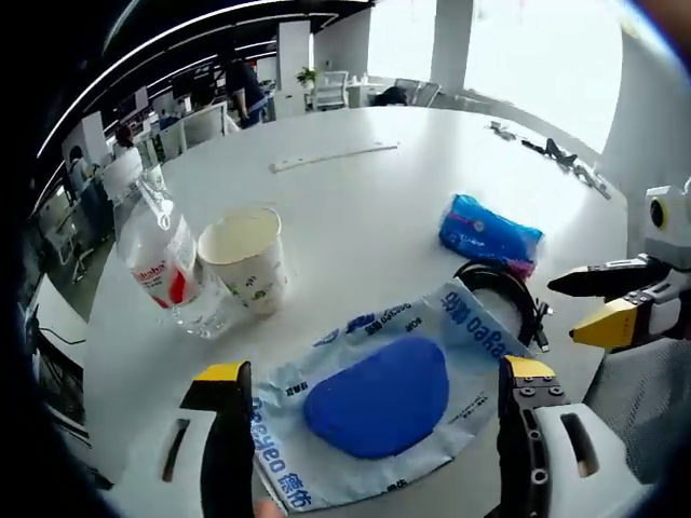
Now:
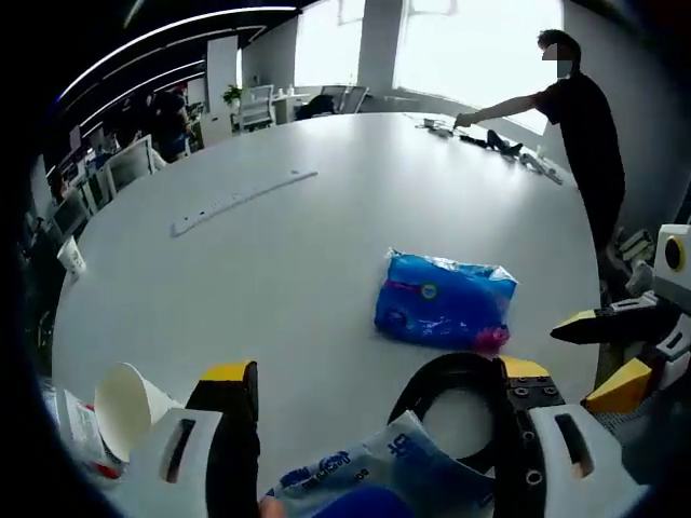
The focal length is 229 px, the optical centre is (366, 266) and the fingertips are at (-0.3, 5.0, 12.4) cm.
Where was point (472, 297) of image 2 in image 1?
[509, 236]
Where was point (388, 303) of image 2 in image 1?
[449, 227]
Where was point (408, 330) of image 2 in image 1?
[461, 247]
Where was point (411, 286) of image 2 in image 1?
[467, 220]
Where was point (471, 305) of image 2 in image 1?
[508, 242]
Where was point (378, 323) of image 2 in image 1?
[441, 237]
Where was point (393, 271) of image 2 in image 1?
[455, 206]
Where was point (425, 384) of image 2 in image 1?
[470, 277]
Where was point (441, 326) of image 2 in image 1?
[484, 250]
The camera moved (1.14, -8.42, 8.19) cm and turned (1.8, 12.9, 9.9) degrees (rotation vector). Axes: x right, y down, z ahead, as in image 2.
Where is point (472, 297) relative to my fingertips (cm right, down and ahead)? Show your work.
In image 1: (509, 236)
Lens distortion: too large to triangulate
Estimated depth ≈ 19.7 cm
Right of the camera ≈ 9.9 cm
Down from the camera ≈ 2.9 cm
Offset = (right, down, depth) - fingertips = (9.9, 2.9, 19.7) - (-0.3, 5.0, 12.4) = (10.2, -2.1, 7.3) cm
Between the fingers? no
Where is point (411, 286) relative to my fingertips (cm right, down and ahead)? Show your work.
In image 1: (467, 220)
Lens distortion: too large to triangulate
Estimated depth ≈ 20.6 cm
Right of the camera = (x - centre x) × depth / focal length = (411 - 366) × 20.6 / 229 = 4.0 cm
Down from the camera = (y - centre y) × depth / focal length = (286 - 266) × 20.6 / 229 = 1.8 cm
Offset = (right, down, depth) - fingertips = (4.0, 1.8, 20.6) - (-0.3, 5.0, 12.4) = (4.3, -3.2, 8.2) cm
Between the fingers? no
